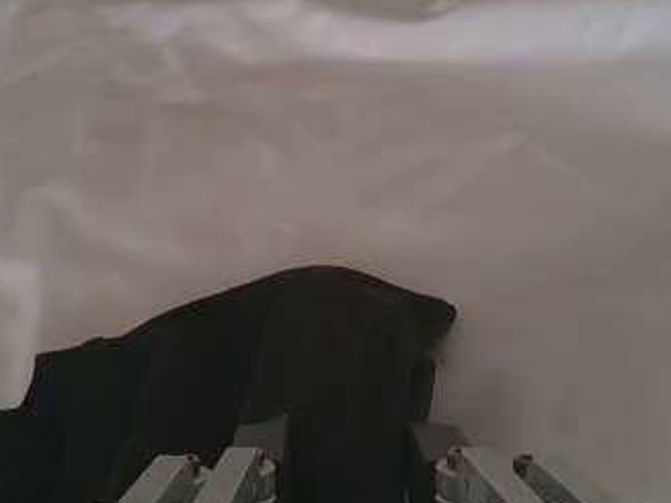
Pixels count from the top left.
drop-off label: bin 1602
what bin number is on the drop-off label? The drop-off label says bin 1602.
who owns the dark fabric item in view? Can't tell from the photo who owns it.
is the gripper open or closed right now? Open, jaws apart
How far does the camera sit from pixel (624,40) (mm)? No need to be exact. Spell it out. three hundred fifty-nine millimetres
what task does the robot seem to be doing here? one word Folding
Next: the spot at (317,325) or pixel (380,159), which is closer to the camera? the spot at (317,325)
